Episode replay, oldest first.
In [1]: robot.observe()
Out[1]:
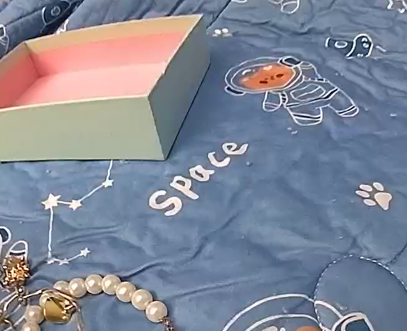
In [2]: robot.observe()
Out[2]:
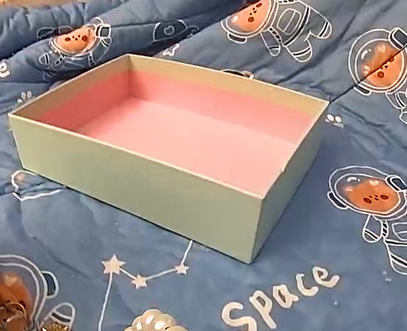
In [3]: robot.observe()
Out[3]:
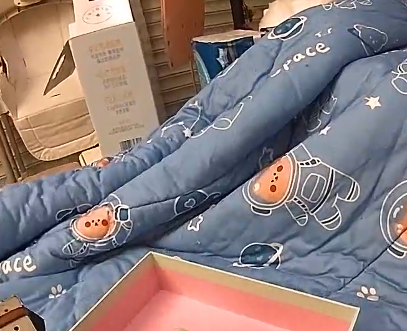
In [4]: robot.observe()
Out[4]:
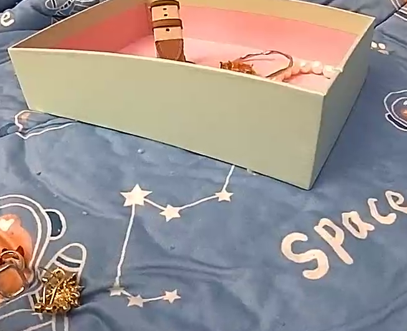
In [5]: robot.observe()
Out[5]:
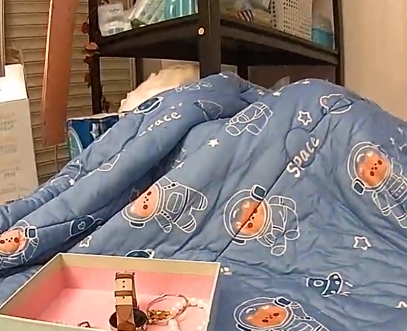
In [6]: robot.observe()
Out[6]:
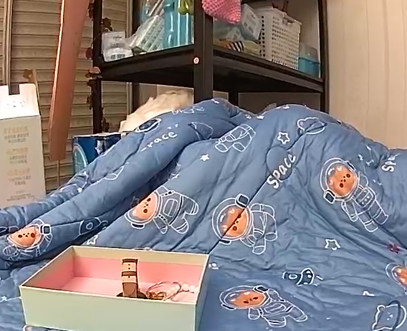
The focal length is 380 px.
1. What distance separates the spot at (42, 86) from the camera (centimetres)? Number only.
177.1
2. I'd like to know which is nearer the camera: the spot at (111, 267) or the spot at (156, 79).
spot at (111, 267)
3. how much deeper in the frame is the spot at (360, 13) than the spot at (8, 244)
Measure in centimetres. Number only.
92.1
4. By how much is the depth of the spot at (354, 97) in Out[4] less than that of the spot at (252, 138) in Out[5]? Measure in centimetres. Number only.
31.2
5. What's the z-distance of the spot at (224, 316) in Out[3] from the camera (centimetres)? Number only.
32.9
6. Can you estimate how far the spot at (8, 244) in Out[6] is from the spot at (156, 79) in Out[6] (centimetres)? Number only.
92.2
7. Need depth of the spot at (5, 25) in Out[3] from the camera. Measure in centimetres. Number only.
120.8
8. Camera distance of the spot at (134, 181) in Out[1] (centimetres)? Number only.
23.8
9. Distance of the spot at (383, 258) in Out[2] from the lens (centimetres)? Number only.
22.1
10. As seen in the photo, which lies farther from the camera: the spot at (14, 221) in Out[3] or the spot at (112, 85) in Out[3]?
spot at (112, 85) in Out[3]
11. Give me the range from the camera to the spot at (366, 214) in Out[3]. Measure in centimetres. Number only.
34.2
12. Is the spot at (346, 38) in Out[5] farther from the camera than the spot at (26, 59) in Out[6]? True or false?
False.
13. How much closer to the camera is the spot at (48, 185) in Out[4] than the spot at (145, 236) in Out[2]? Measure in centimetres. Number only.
5.1
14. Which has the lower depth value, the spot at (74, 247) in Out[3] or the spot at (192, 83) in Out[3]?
spot at (74, 247) in Out[3]
